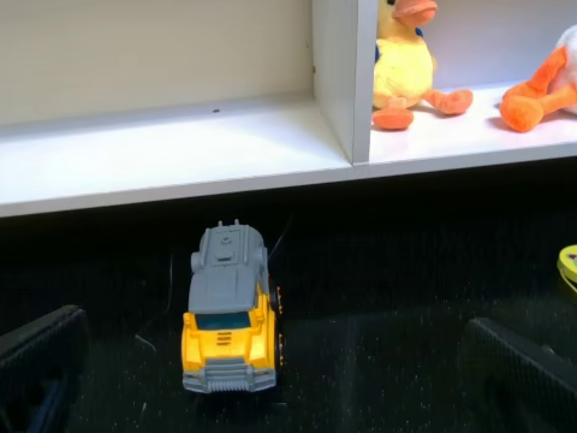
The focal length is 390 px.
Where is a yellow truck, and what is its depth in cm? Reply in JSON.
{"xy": [231, 338], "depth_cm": 22.8}
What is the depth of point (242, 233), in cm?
27.5
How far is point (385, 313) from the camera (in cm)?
29.2
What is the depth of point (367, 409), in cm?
23.2
